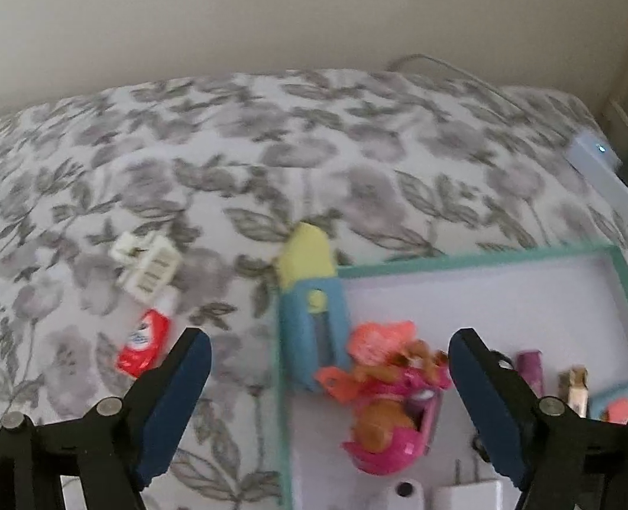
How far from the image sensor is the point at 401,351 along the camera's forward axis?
0.720 feet

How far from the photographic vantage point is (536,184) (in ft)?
1.03

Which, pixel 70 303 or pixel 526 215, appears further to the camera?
pixel 526 215

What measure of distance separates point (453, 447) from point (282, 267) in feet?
0.54

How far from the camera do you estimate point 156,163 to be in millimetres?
340

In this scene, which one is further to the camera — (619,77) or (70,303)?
(619,77)

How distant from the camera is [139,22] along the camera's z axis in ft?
1.23

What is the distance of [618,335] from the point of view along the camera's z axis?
0.740 ft

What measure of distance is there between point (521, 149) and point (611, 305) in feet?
0.63

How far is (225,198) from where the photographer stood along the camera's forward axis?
1.028 ft

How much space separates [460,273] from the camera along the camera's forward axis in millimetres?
256

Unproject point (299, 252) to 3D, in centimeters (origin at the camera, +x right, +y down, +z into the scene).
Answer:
(-0.9, -0.1, 22.6)

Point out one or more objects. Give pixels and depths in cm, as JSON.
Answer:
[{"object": "white charger", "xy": [465, 508], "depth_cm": 15.8}, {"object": "red tube", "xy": [146, 343], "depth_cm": 23.1}, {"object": "blue-and-yellow cutter", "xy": [314, 304], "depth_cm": 21.8}, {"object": "teal-rimmed tray", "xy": [477, 260], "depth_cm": 24.4}, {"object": "white plug", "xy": [146, 266], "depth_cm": 24.3}, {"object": "pink toy", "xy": [388, 428], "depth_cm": 16.4}]

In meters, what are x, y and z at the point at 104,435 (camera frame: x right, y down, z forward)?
(-0.047, 0.041, 0.064)

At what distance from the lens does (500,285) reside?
25.7 cm

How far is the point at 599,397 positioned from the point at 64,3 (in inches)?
29.28

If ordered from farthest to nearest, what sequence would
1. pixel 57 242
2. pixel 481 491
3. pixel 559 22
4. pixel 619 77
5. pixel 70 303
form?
pixel 619 77 → pixel 559 22 → pixel 57 242 → pixel 70 303 → pixel 481 491

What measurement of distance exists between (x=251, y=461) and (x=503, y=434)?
0.18 metres
